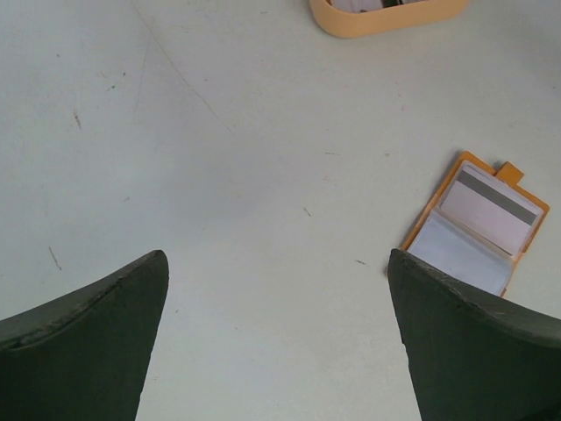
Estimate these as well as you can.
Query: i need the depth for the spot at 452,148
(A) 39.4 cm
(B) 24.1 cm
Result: A
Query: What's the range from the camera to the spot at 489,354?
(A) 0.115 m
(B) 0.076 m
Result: B
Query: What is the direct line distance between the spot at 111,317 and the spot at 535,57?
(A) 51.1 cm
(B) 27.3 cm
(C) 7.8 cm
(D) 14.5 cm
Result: A
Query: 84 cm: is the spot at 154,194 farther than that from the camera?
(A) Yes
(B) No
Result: B
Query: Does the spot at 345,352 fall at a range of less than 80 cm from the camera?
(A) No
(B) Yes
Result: B
